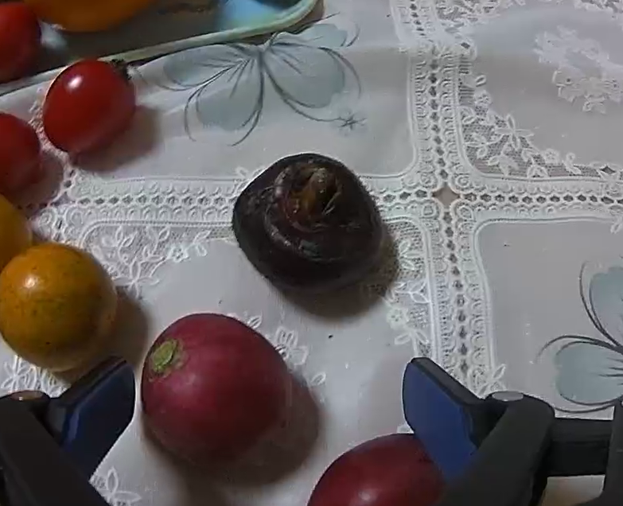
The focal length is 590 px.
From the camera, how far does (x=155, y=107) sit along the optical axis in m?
0.212

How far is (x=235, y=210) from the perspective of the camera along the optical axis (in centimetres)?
18.1

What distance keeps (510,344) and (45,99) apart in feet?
0.626

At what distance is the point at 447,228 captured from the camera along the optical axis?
0.194 metres

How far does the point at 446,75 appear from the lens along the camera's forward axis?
214 mm

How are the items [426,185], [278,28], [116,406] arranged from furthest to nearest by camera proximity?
[278,28]
[426,185]
[116,406]

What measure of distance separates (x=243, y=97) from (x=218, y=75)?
1.5 cm

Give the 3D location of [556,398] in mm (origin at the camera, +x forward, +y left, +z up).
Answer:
(170, -76, -46)

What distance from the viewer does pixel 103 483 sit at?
0.159 m

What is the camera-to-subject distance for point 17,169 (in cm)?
18.8

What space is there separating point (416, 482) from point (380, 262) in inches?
2.95

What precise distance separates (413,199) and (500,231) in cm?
3.2

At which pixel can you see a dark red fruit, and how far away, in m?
[374, 484], 0.138 m

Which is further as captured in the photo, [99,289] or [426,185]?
[426,185]

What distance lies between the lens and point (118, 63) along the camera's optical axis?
19.4cm

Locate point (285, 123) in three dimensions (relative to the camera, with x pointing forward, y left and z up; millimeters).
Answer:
(209, 9, 46)

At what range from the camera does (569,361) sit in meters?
0.175

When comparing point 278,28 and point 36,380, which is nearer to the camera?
point 36,380
